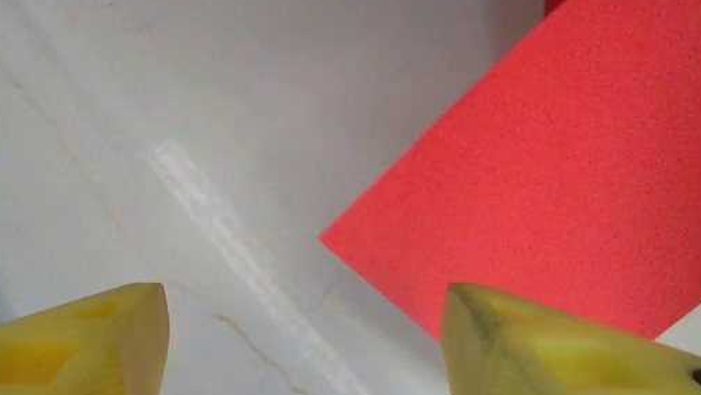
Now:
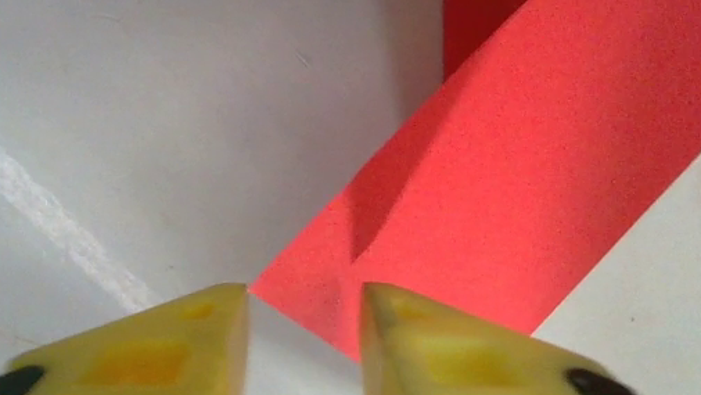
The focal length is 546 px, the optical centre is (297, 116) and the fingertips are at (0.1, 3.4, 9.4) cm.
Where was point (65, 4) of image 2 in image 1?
[222, 25]
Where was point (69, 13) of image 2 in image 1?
[224, 31]
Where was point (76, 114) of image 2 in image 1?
[224, 111]
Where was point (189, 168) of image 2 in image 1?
[306, 156]
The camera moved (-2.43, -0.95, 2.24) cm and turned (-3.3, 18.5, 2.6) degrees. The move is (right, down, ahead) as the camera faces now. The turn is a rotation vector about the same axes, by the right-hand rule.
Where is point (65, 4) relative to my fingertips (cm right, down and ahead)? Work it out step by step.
Same point in image 1: (222, 25)
Lens distortion: small
Corrected for the turn = (222, 25) rotated by (3.3, -18.5, -2.6) degrees = (19, -11)
Disparity in x = 19 - 65 = -46 px
Pixels from centre = 19 - 297 = -278 px
Depth = (focal length * move right - pixels from centre * move ahead) / disparity = (546 * (-2.43) - (-278) * 2.24) / (-46) = (-1326.78 - (-622.72)) / (-46) = -704.06 / (-46) = 15.3 cm
Right of the camera = (x - centre x) * depth / focal length = (65 - 297) * 15.3 / 546 = -6.5 cm
Down from the camera = (y - centre y) * depth / focal length = (4 - 116) * 15.3 / 546 = -3.1 cm
From the fingertips = (right, down, depth) - fingertips = (-6.5, -3.1, 15.3) - (0.1, 3.4, 9.4) = (-6.6, -6.5, 5.9) cm
Would the fingertips close on that exact spot? no
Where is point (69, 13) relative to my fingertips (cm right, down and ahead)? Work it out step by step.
Same point in image 1: (224, 31)
Lens distortion: small
Corrected for the turn = (224, 31) rotated by (3.3, -18.5, -2.6) degrees = (22, -4)
Disparity in x = 22 - 69 = -47 px
Pixels from centre = 22 - 297 = -275 px
Depth = (focal length * move right - pixels from centre * move ahead) / disparity = (546 * (-2.43) - (-275) * 2.24) / (-47) = (-1326.78 - (-616)) / (-47) = -710.78 / (-47) = 15.1 cm
Right of the camera = (x - centre x) * depth / focal length = (69 - 297) * 15.1 / 546 = -6.3 cm
Down from the camera = (y - centre y) * depth / focal length = (13 - 116) * 15.1 / 546 = -2.8 cm
From the fingertips = (right, down, depth) - fingertips = (-6.3, -2.8, 15.1) - (0.1, 3.4, 9.4) = (-6.4, -6.2, 5.7) cm
Would the fingertips close on that exact spot? no
